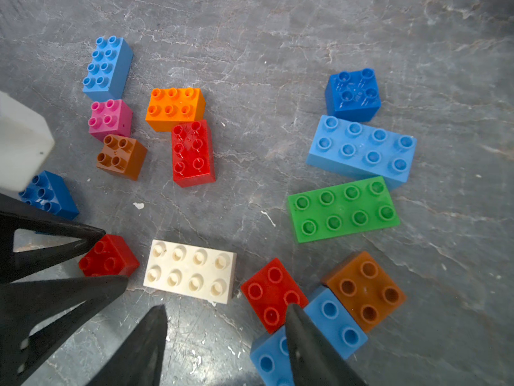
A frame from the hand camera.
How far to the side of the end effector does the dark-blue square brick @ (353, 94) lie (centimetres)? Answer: 9.3 cm right, roughly.
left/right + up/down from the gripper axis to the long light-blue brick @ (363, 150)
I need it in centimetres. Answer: It's 9.6 cm right and 4.5 cm up in the gripper's frame.
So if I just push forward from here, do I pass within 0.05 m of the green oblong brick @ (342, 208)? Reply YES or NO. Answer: NO
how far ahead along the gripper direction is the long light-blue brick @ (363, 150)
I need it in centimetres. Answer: About 8.6 cm, forward only.
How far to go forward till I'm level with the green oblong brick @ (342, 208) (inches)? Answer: 2.5 in ahead.
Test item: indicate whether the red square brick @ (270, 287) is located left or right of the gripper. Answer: I'm going with right.
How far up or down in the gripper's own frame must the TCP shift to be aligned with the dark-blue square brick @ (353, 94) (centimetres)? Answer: Move 7.7 cm up.
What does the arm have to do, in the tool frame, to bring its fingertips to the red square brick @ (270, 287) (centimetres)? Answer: The TCP reaches the red square brick @ (270, 287) after a tool-frame translation of 2.9 cm right, 2.7 cm down and 3.9 cm forward.
